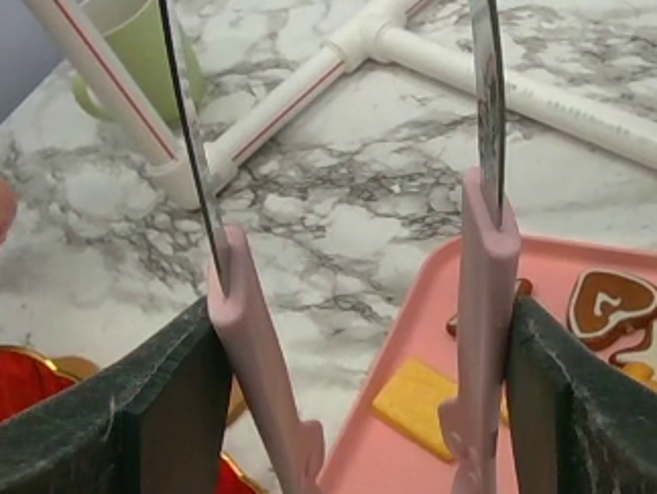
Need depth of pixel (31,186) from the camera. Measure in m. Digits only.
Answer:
0.709
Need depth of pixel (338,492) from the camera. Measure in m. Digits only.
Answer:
0.404
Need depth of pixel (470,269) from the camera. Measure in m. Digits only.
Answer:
0.127
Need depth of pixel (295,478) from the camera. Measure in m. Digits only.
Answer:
0.164
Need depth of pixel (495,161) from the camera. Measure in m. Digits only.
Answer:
0.117
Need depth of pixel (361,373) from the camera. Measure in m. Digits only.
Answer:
0.450
